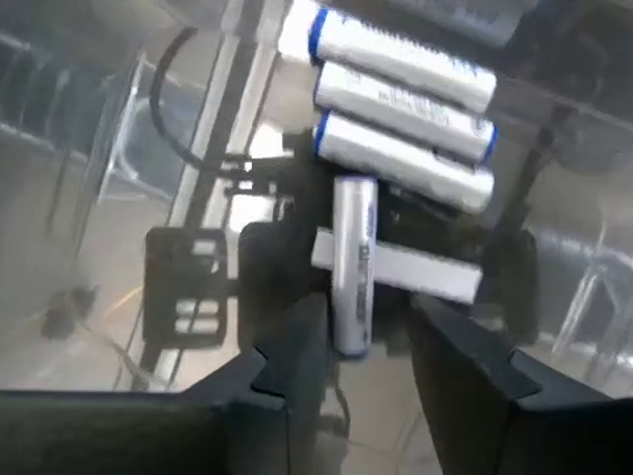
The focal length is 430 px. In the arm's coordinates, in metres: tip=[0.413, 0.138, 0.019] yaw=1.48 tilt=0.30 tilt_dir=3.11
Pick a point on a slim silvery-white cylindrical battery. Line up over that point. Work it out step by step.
Slim silvery-white cylindrical battery: at (354, 264)
Where the gripper would land: (369, 316)
Gap right in the picture ≈ -0.004 m
Gap up in the picture ≈ 0.015 m
Picture right, in the arm's axes = (cos(yaw), sin(yaw)) = (cos(1.48), sin(1.48)) = (0.091, 0.996)
Picture up, in the arm's axes = (-sin(yaw), cos(yaw)) = (-0.996, 0.091)
Move = gap right · picture right + gap up · picture up = -0.004 · (0.091, 0.996) + 0.015 · (-0.996, 0.091) = (-0.015, -0.003) m
New position = tip + move = (0.413, 0.138) + (-0.015, -0.003) = (0.398, 0.135) m
Distance to move = √((-0.015)² + (-0.003)²) = 0.015 m
Already lined up (within 0.02 m)? 0.015 < 0.02, so yes
